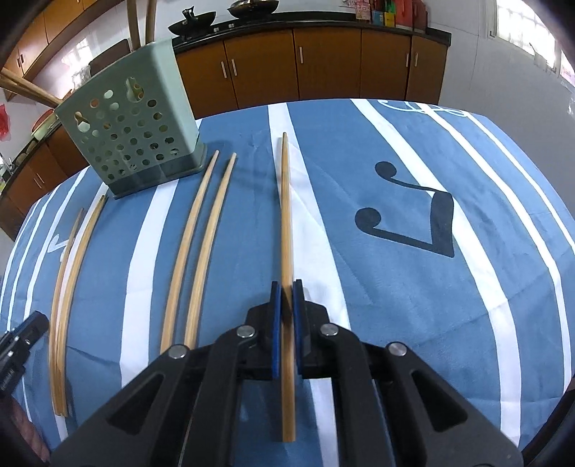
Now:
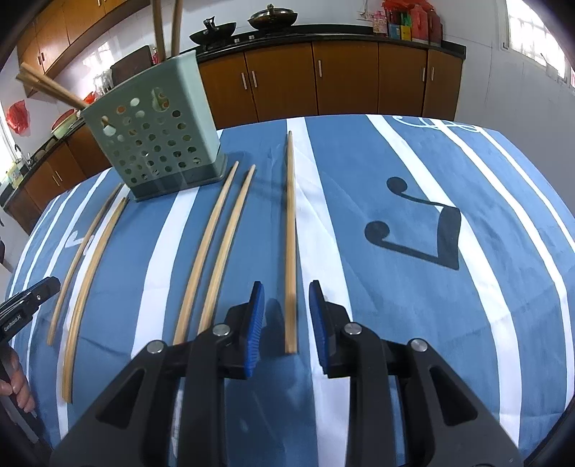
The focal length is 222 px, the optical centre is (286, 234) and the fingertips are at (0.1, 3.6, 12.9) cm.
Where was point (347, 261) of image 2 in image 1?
[338, 251]
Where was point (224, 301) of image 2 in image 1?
[210, 301]
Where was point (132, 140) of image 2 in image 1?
[107, 135]
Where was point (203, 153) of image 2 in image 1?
[181, 143]
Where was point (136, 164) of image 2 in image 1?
[112, 159]
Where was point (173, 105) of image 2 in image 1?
[148, 94]
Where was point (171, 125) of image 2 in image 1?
[147, 116]
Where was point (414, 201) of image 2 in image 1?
[405, 186]
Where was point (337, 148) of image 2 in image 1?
[321, 133]
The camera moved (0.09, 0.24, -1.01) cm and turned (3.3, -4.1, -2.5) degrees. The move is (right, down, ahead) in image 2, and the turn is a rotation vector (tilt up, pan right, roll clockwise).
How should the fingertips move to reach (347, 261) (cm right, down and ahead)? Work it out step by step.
Match in image 1: (338, 251)
Lens distortion: small
Without the rotation = (338, 251) rotated by (-3.3, 4.1, 2.5) degrees = (354, 267)
Disparity in x = 354 − 347 = 7 px, too small to triangulate
Depth ≈ 14.8 cm
Right of the camera ≈ 4.2 cm
Down from the camera ≈ 1.9 cm
From the fingertips = (right, down, depth) − fingertips = (4.2, 1.9, 14.8) − (0.1, 3.6, 12.9) = (4.1, -1.7, 1.9) cm
Between the fingers? no
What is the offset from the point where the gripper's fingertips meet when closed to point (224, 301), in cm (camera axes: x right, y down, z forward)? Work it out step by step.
Match in image 1: (210, 301)
Lens distortion: small
Without the rotation = (210, 301) rotated by (-3.3, 4.1, 2.5) degrees = (223, 310)
Disparity in y = 310 − 301 = 9 px, too small to triangulate
Depth ≈ 14.0 cm
Right of the camera ≈ -4.2 cm
Down from the camera ≈ 4.6 cm
From the fingertips = (right, down, depth) − fingertips = (-4.2, 4.6, 14.0) − (0.1, 3.6, 12.9) = (-4.3, 1.0, 1.1) cm
Between the fingers? maybe
